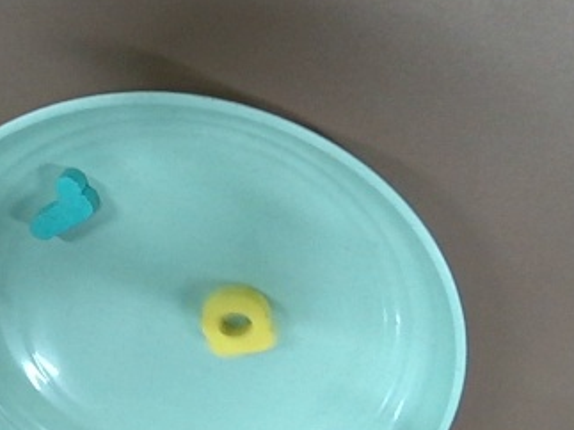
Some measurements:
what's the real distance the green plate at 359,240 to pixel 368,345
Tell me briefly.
approx 4.4 cm
